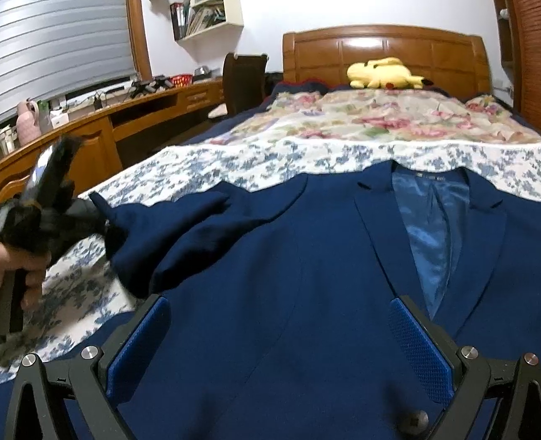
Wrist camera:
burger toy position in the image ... burger toy not visible
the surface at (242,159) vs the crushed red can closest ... not visible
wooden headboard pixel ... (386,48)
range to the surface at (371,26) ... 126 cm
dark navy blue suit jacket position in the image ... (282,273)
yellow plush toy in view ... 1
